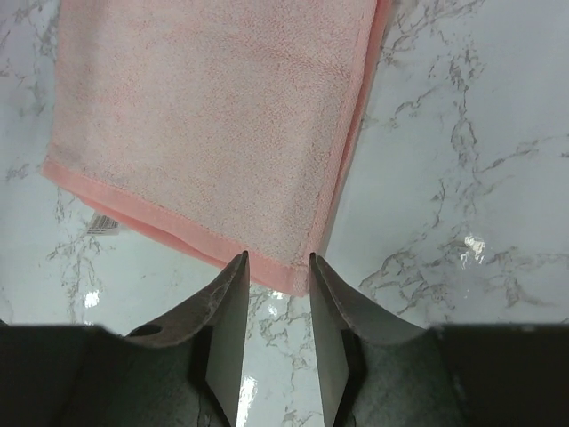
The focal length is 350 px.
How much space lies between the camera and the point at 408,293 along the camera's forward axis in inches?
7.21

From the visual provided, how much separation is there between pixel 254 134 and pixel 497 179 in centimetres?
13.4

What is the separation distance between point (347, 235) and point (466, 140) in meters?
0.08

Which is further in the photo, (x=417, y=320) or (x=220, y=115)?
(x=220, y=115)

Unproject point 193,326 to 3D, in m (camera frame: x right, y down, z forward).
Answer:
(-0.020, 0.025, 0.076)

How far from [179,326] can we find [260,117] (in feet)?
0.53

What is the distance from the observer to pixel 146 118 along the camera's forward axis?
0.822 feet

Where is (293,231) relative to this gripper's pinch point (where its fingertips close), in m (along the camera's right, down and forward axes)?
(0.008, -0.010, 0.058)

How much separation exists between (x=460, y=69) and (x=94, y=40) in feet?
0.86

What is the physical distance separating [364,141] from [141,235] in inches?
6.92

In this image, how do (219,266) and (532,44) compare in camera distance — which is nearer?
(532,44)

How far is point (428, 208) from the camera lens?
0.18 metres

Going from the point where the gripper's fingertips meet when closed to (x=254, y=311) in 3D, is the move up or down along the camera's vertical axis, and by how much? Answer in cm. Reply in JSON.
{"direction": "down", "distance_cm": 4.2}

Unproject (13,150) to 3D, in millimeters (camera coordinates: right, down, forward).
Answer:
(-251, -59, 320)

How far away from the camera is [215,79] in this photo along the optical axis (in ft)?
0.74

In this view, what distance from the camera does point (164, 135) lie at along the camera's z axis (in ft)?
0.80

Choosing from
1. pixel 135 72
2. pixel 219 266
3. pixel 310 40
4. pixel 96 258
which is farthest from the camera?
pixel 96 258

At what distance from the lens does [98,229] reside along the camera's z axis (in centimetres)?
28.0

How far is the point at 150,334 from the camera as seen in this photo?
7.0 cm

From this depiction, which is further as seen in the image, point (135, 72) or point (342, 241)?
point (135, 72)

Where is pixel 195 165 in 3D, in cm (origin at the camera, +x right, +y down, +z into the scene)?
(-5.9, -3.3, 23.5)

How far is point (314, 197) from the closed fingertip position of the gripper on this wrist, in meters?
0.06

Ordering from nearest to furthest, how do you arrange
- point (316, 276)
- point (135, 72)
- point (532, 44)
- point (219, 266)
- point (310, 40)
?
point (316, 276)
point (532, 44)
point (310, 40)
point (219, 266)
point (135, 72)

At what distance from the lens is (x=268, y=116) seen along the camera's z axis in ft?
0.69

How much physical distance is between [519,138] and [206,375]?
6.65 inches

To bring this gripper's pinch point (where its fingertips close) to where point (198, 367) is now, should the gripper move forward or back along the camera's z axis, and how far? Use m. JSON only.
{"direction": "back", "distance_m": 0.091}

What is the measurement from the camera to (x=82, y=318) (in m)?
0.29
